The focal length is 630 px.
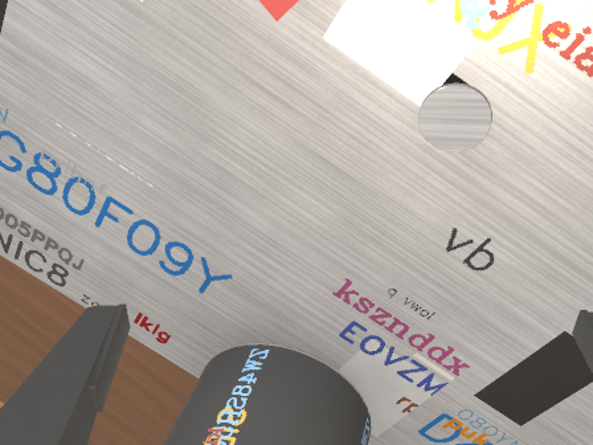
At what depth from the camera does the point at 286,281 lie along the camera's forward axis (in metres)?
0.225

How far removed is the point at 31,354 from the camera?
0.296 meters

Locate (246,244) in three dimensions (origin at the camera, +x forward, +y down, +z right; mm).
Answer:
(220, 8, -18)

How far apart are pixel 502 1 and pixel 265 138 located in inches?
3.03

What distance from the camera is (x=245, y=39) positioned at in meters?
0.179

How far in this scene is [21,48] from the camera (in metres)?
0.202

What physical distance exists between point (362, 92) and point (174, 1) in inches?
2.32

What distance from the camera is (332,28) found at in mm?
171

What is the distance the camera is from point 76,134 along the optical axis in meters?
0.215

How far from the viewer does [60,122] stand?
21.4 cm

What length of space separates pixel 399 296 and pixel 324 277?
0.026 meters

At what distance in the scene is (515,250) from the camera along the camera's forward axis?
192 mm

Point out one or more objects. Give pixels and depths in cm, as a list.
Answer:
- coin (456, 117): 17.2 cm

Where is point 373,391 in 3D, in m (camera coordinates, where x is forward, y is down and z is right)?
(0.243, 0.066, 0.030)
